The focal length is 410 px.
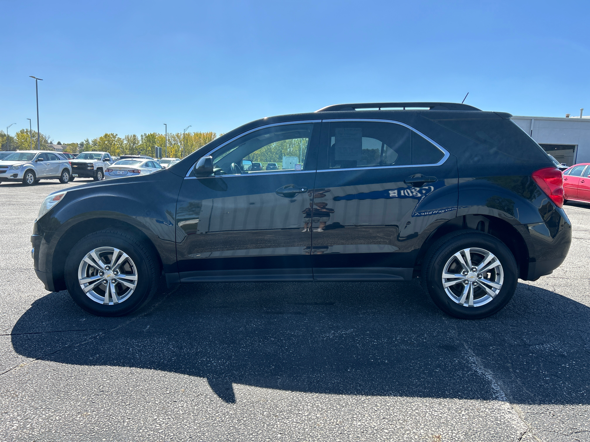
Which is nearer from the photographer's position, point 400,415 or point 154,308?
point 400,415

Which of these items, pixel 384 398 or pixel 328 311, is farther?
pixel 328 311

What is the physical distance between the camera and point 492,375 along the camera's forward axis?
9.03 feet

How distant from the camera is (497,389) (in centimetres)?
258

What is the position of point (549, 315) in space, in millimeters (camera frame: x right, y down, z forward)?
(2409, 897, 3836)

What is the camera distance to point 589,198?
43.4 ft

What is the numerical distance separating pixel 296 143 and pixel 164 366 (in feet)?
7.24

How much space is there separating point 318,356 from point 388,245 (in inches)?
48.4

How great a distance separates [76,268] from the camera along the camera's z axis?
3.70m

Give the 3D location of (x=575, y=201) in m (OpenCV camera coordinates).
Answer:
(9.54, -0.67, 13.83)

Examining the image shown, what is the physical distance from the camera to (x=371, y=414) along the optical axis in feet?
7.60

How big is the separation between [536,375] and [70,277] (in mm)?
3842

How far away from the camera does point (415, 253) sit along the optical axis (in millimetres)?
3695

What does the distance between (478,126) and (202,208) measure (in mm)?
2656

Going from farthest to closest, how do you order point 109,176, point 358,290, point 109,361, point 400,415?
point 109,176 > point 358,290 > point 109,361 > point 400,415

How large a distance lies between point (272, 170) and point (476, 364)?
7.50ft

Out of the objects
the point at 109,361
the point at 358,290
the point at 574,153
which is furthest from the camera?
the point at 574,153

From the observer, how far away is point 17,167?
783 inches

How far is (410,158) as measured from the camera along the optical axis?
146 inches

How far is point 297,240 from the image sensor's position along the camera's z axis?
3.64 metres

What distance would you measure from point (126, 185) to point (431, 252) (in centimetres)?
286

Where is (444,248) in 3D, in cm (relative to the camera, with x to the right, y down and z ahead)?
(135, 24, 366)

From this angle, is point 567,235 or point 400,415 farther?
point 567,235
